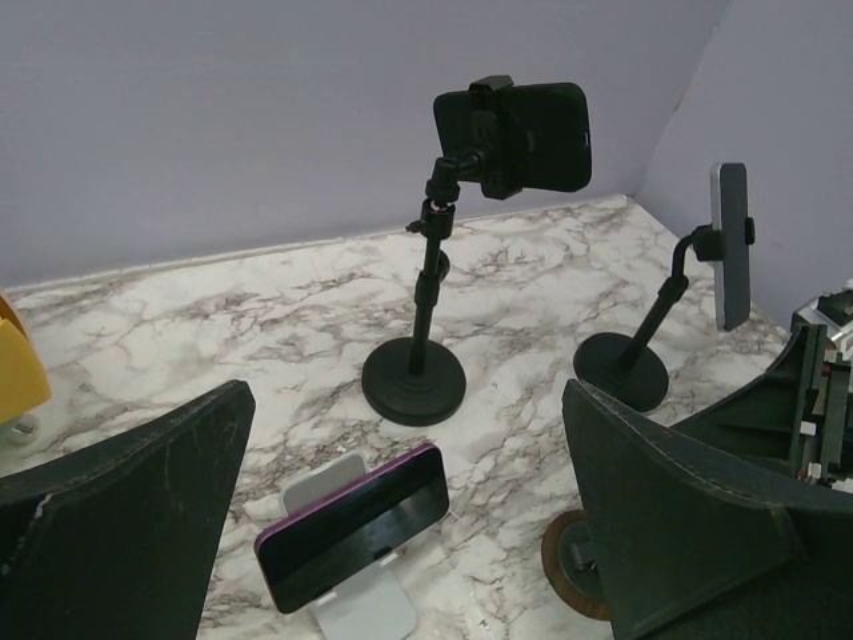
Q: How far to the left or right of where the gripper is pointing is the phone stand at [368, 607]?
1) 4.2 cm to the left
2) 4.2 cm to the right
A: 1
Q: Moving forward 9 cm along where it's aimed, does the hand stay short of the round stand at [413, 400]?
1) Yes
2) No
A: 1
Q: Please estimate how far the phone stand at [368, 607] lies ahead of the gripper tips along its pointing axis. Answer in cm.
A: 1.0 cm
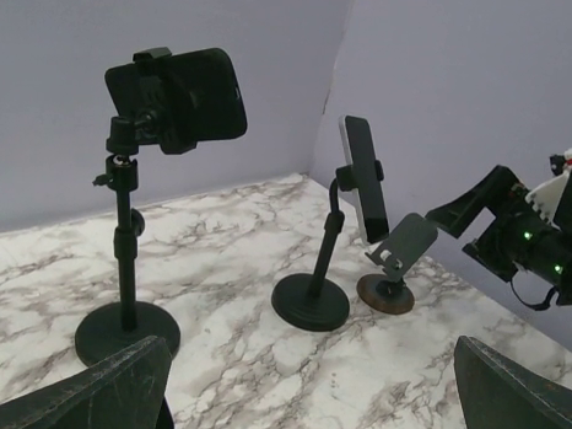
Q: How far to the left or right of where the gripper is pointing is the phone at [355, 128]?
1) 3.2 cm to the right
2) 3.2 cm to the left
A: 1
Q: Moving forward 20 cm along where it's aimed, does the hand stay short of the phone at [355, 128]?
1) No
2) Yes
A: 2
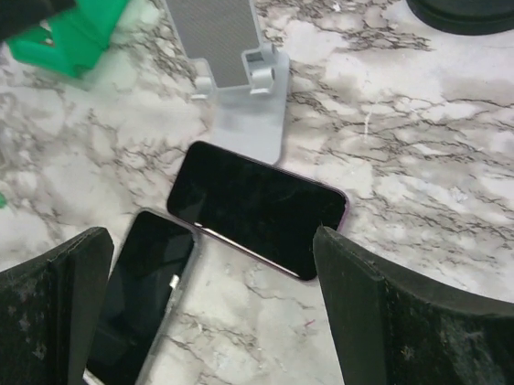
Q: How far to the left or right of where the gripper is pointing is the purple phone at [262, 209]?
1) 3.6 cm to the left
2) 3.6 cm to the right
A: 2
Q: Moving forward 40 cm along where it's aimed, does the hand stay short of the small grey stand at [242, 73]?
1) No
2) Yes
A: 1
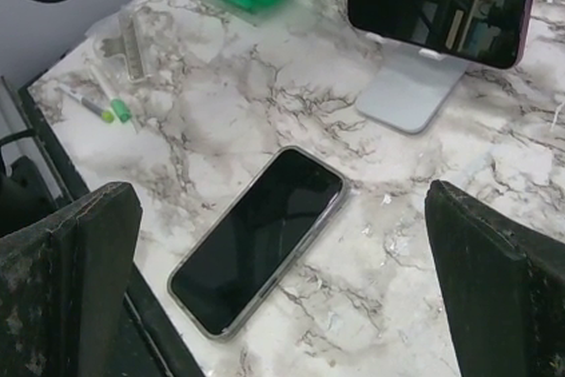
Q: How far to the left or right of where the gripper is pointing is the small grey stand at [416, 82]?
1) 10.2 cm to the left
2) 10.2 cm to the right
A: 2
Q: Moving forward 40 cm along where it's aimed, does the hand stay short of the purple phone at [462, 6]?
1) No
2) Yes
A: 1
